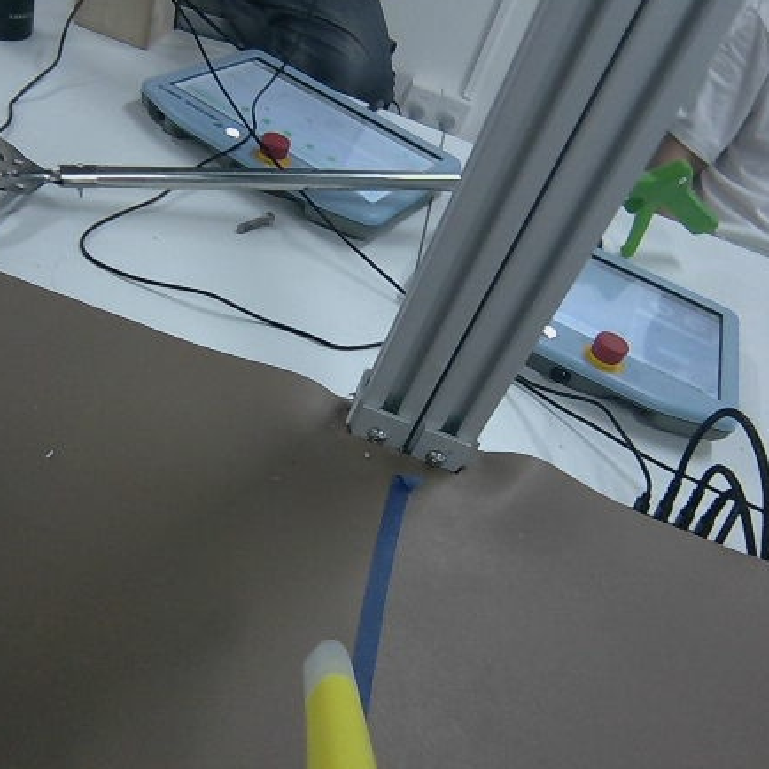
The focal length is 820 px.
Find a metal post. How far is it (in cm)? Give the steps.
Pixel: (505, 241)
Edges: (469, 158), (601, 231)
Span in the image = √((601 − 469)² + (231 − 158)²) = 151 px
Physical span ≈ 6.3 cm
Distance from the camera = focal length × physical span ÷ span in the image = 820 × 6.3 ÷ 151 = 34.2 cm
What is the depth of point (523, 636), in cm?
37.6
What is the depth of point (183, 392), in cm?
42.7
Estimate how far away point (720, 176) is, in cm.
129.6
